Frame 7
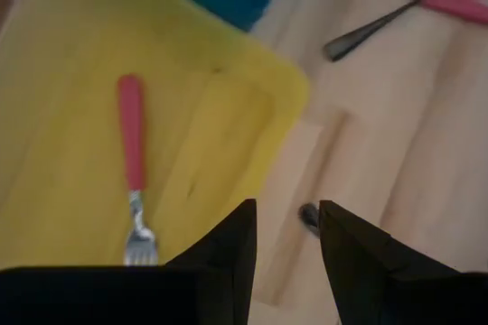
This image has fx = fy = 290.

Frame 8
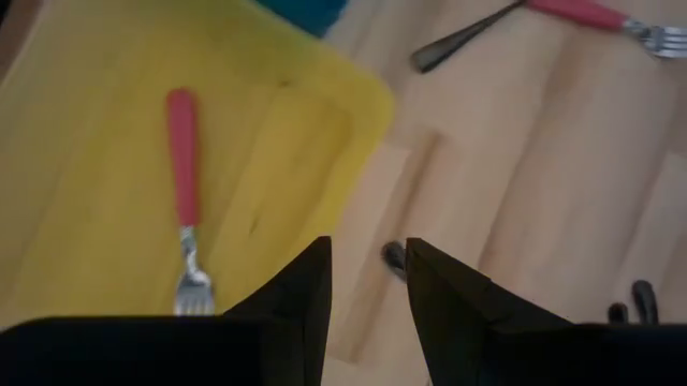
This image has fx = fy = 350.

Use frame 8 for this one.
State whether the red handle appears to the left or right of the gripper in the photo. left
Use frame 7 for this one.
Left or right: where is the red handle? left
